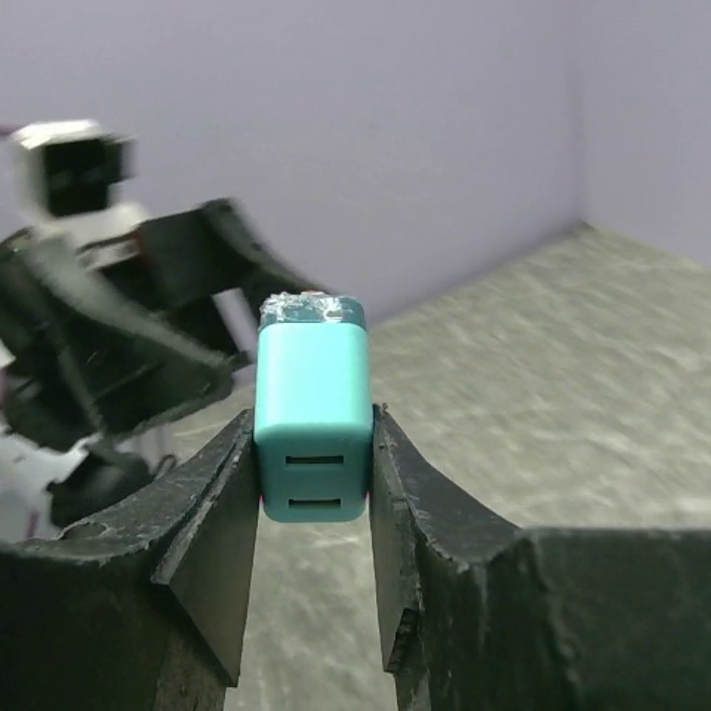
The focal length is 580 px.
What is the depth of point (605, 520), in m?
0.490
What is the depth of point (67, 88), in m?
0.630
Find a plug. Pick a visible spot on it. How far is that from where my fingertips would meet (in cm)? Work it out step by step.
Where the fingertips would meet: pixel (314, 425), depth ≈ 14.9 cm
Plug: pixel (313, 424), depth ≈ 12.2 cm
Forward = object depth - fingertip depth = 12.2 - 14.9 = -2.7 cm
Right of the fingertips ≈ 0.1 cm
Down from the fingertips ≈ -0.3 cm
Straight-line distance = sqrt(forward^2 + right^2 + down^2) = sqrt((-2.7)^2 + 0.1^2 + (-0.3)^2) = 2.7 cm
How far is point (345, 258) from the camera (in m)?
0.839
